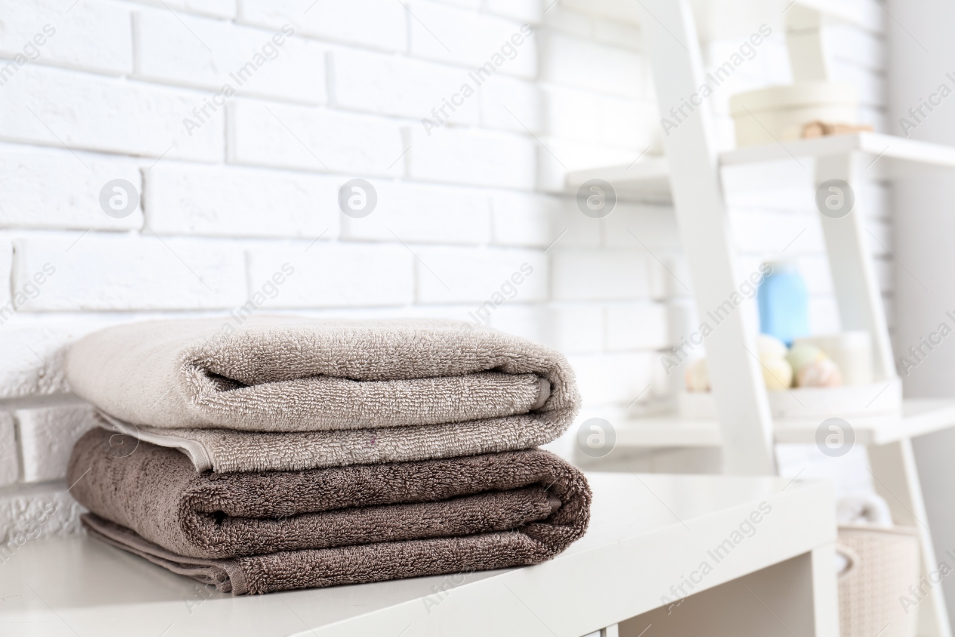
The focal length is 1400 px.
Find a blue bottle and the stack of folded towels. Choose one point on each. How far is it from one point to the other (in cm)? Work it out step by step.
Blue bottle: pixel (783, 302), depth ≈ 183.5 cm
Stack of folded towels: pixel (326, 451), depth ≈ 98.9 cm
Offset in the image plane ≈ 52.0 cm
Depth offset = 183.5 − 98.9 = 84.6 cm
Straight-line distance = √(offset in the image plane² + depth offset²) = √(52.0² + 84.6²) = 99.3 cm
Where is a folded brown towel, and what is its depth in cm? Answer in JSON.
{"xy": [330, 513], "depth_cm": 98.9}
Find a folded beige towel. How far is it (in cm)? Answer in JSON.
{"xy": [322, 388], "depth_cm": 98.4}
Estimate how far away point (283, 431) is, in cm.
98.7
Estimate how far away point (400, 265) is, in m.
1.509
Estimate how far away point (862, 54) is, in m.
2.340
